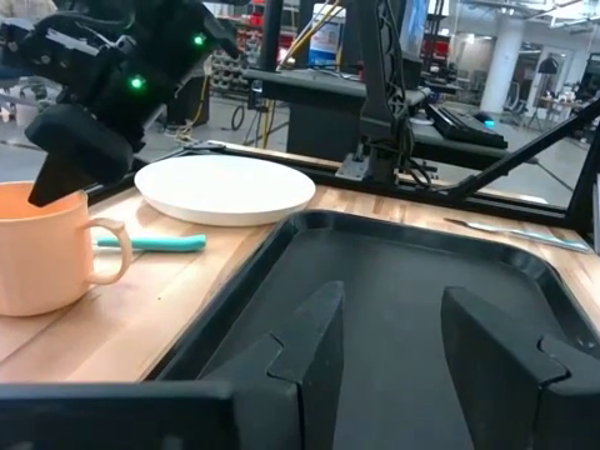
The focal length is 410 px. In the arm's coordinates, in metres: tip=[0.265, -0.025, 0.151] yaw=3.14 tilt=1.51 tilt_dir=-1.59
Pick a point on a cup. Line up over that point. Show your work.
Cup: pixel (24, 243)
Going straight down, the gripper lands: below the picture
Gap right in the picture ≈ -0.244 m
Gap up in the picture ≈ 0.176 m
Picture right, in the arm's axes = (cos(yaw), sin(yaw)) = (cos(3.14), sin(3.14)) = (-1.000, 0.002)
Picture up, in the arm's axes = (-sin(yaw), cos(yaw)) = (-0.002, -1.000)
Move = gap right * picture right + gap up * picture up = -0.244 * (-1.000, 0.002) + 0.176 * (-0.002, -1.000) = (0.244, -0.176) m
Target = tip + move = (0.265, -0.025) + (0.244, -0.176) = (0.509, -0.201) m
Distance to move = sqrt(0.244^2 + (-0.176)^2) = 0.301 m
Lined up before moving (within 0.02 m)? 0.301 >= 0.02, so no
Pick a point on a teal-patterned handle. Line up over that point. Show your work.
Teal-patterned handle: pixel (174, 244)
Going straight down, the gripper lands: below the picture
Gap right in the picture ≈ -0.195 m
Gap up in the picture ≈ 0.322 m
Picture right, in the arm's axes = (cos(yaw), sin(yaw)) = (cos(3.14), sin(3.14)) = (-1.000, 0.002)
Picture up, in the arm's axes = (-sin(yaw), cos(yaw)) = (-0.002, -1.000)
Move = gap right * picture right + gap up * picture up = -0.195 * (-1.000, 0.002) + 0.322 * (-0.002, -1.000) = (0.194, -0.322) m
Target = tip + move = (0.265, -0.025) + (0.194, -0.322) = (0.459, -0.347) m
Distance to move = sqrt(0.194^2 + (-0.322)^2) = 0.376 m
Lined up before moving (within 0.02 m)? 0.376 >= 0.02, so no
